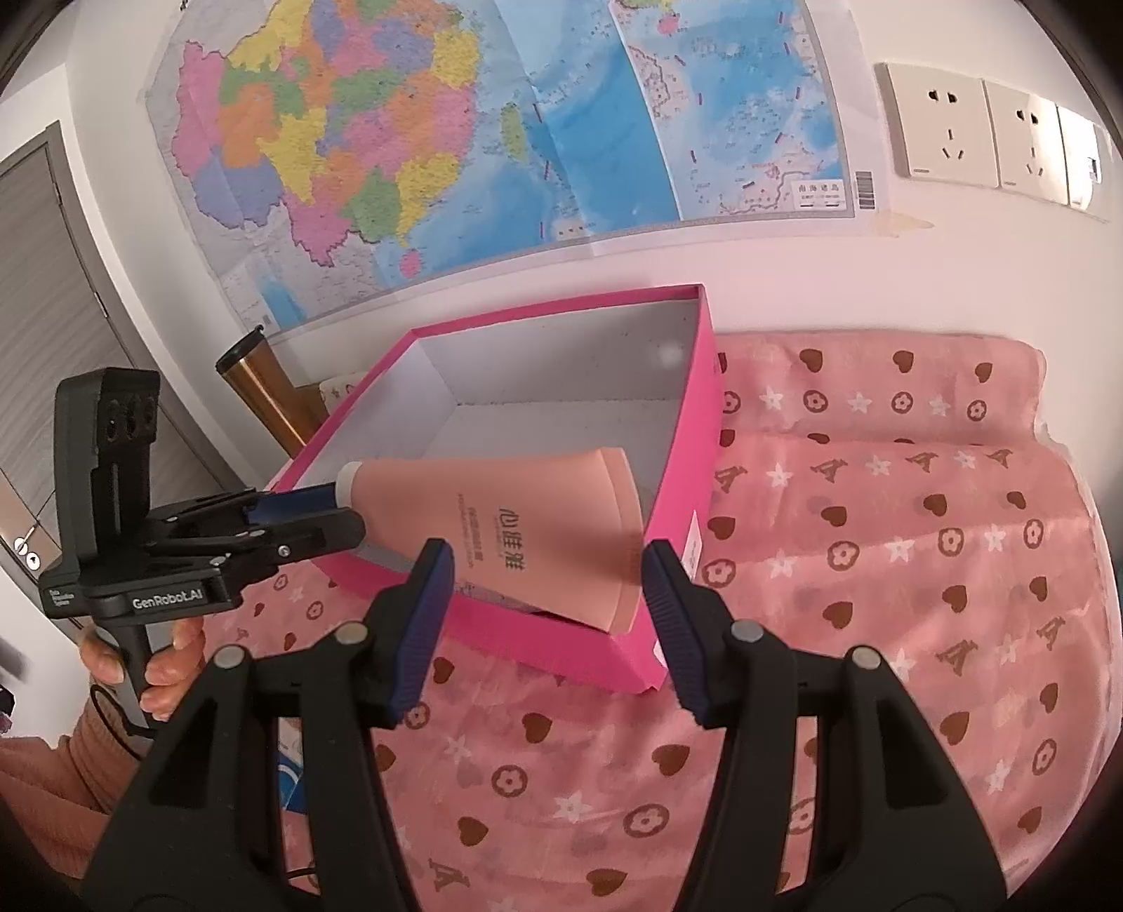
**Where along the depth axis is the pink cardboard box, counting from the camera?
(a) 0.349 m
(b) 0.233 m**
(a)

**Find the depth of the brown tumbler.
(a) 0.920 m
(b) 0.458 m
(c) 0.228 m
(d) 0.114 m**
(b)

